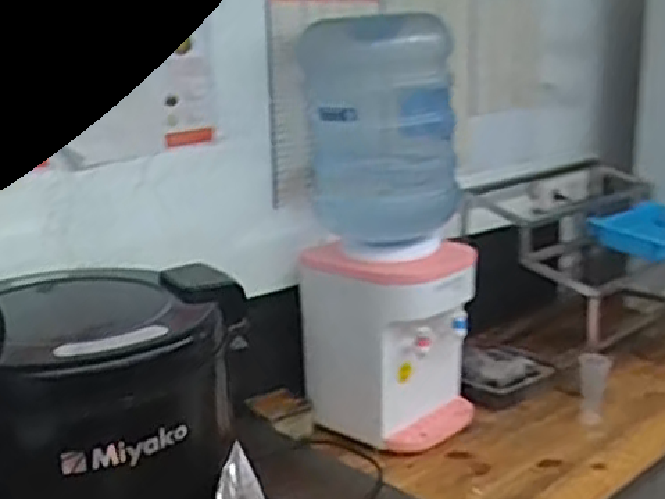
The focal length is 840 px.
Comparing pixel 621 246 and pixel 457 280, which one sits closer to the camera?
pixel 457 280

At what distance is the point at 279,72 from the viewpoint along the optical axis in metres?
1.526

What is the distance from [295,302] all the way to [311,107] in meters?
0.385

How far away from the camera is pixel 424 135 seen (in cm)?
145.0

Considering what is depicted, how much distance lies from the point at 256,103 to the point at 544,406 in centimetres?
79.8

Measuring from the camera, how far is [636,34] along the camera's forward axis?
241.7 cm

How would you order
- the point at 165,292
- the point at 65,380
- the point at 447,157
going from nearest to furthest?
the point at 65,380 < the point at 165,292 < the point at 447,157

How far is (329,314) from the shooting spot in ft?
5.180

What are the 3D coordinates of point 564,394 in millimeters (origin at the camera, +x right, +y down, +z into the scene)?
(472, 294, 1707)

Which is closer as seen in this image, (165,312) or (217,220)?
(165,312)

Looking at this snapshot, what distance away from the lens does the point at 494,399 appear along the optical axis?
1.683 metres

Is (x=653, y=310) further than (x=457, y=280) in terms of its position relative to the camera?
Yes

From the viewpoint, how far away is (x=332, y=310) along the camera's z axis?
1.569 m

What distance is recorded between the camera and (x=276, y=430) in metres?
1.571

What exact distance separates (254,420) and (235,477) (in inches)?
19.69

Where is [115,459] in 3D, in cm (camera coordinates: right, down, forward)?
(-24.1, 23.3, 94.4)

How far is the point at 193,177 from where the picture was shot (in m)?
1.507

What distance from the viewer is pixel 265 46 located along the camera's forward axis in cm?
149.9

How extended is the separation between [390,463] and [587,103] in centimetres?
135.3

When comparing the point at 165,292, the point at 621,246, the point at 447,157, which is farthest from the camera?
the point at 621,246

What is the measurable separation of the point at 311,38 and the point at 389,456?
2.649ft

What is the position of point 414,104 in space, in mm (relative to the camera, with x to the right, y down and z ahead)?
(147, -259, 1513)

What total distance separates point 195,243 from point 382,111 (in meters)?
0.425
